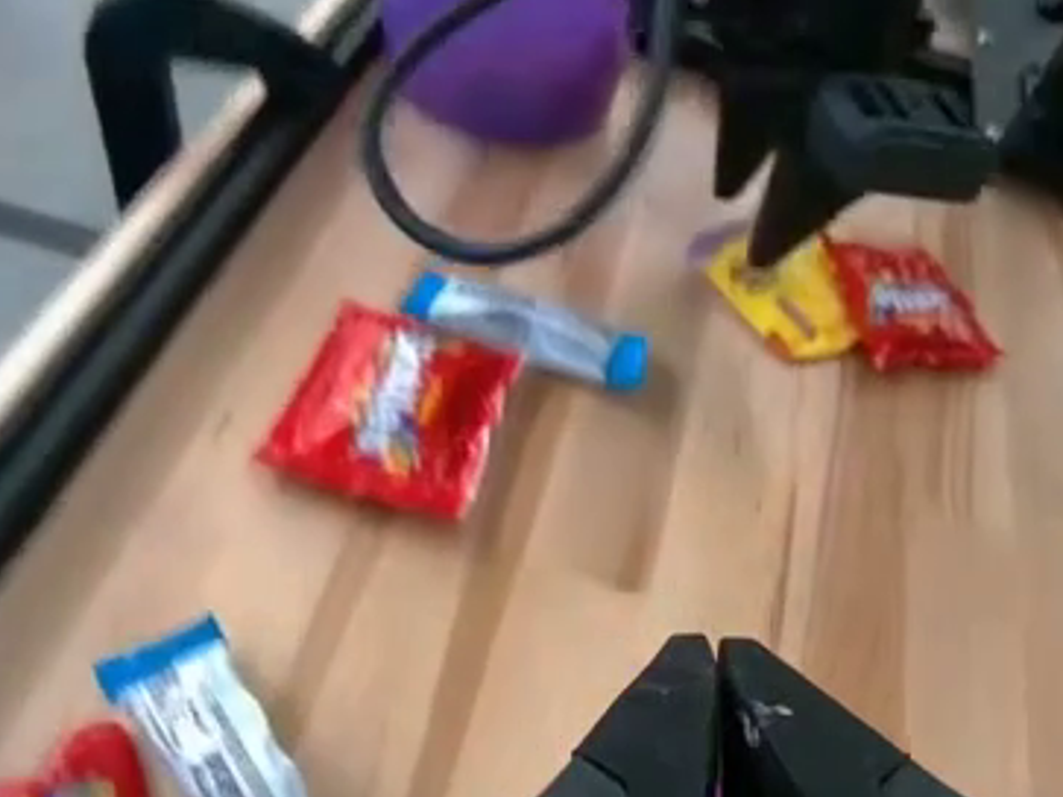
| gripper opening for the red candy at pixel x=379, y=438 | 6.8 centimetres. |
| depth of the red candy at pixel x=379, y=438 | 31.8 centimetres. |
